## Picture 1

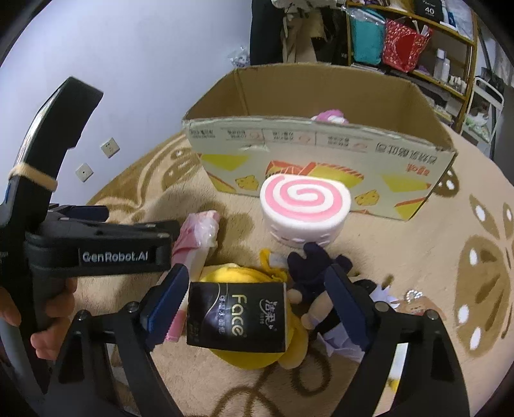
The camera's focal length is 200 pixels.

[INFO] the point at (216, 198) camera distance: 24 cm
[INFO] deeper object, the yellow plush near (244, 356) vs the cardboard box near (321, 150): the cardboard box
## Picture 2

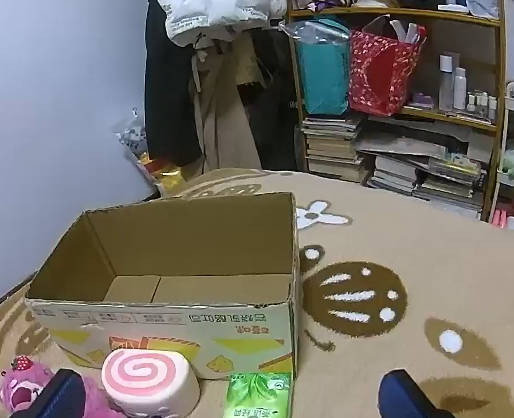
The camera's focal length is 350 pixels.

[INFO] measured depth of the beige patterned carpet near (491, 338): 29 cm
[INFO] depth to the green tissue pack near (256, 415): 23 cm
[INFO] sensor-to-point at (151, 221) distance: 38 cm
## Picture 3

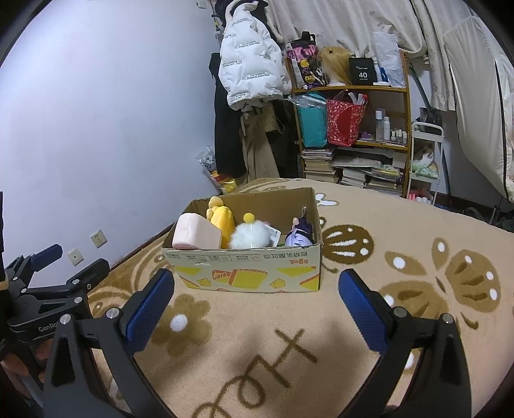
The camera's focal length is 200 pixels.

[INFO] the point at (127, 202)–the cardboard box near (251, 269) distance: 109 cm
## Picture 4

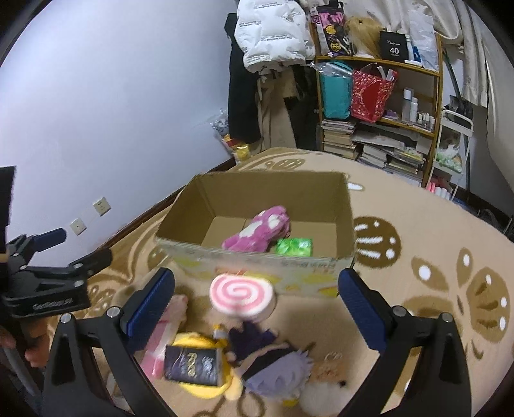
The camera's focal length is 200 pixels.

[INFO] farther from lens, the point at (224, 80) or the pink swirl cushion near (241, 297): the point at (224, 80)
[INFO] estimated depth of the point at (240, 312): 21 cm
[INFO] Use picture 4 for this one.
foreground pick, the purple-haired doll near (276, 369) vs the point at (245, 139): the purple-haired doll near (276, 369)
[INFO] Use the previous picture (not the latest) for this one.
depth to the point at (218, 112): 111 cm
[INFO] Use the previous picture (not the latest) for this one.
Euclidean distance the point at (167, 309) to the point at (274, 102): 127 cm
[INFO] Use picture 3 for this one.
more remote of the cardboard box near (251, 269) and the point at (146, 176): the point at (146, 176)
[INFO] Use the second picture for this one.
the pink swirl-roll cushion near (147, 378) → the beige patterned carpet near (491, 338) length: 34 cm
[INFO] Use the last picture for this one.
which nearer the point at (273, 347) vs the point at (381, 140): the point at (273, 347)
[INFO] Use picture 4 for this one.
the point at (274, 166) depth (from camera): 56 cm
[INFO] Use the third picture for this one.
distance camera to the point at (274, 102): 116 cm
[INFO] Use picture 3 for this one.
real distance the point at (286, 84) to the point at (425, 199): 105 cm
